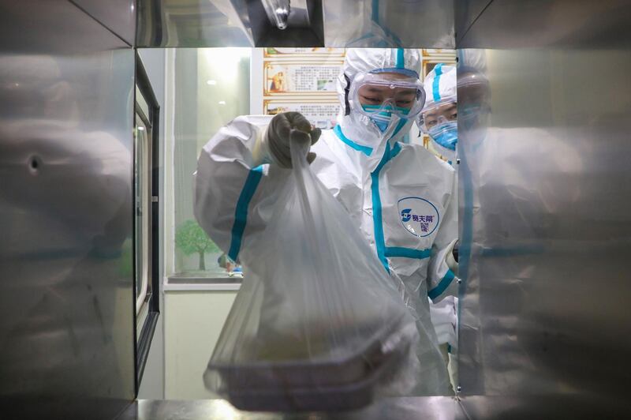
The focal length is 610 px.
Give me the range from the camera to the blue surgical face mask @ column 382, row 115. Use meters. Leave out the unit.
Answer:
1.47
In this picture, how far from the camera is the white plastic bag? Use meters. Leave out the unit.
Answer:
0.86
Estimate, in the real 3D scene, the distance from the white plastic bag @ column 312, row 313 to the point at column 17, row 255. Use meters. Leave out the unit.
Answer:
0.39
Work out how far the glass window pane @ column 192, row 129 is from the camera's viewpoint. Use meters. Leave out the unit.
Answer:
2.32
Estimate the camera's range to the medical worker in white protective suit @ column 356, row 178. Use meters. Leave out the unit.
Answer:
1.52
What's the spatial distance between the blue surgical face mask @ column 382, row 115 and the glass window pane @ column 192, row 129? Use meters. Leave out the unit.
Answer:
1.06
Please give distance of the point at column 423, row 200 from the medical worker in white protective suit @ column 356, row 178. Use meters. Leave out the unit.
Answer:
0.18
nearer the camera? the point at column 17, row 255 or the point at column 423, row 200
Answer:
point at column 17, row 255
